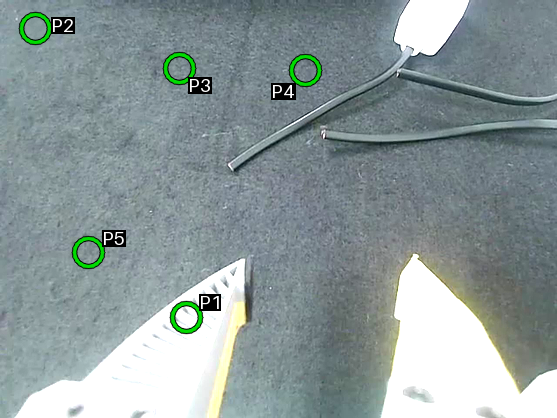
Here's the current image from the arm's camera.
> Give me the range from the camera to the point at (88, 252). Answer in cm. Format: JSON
{"answer_cm": 19.5}
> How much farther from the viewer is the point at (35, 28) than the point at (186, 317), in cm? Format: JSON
{"answer_cm": 16.9}
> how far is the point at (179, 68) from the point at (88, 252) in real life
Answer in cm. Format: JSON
{"answer_cm": 12.3}
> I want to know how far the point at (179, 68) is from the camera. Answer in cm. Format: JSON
{"answer_cm": 24.6}
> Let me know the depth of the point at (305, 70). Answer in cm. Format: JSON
{"answer_cm": 24.1}
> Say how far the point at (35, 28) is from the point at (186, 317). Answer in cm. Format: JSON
{"answer_cm": 26.2}
